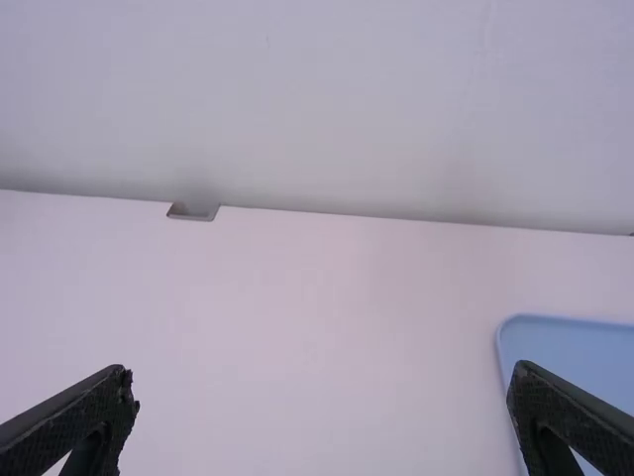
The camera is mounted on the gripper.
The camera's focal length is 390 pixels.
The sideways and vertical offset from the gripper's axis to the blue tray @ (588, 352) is 25.0 cm to the right and 17.5 cm down.
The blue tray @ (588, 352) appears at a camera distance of 35.7 cm.
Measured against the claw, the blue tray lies right.
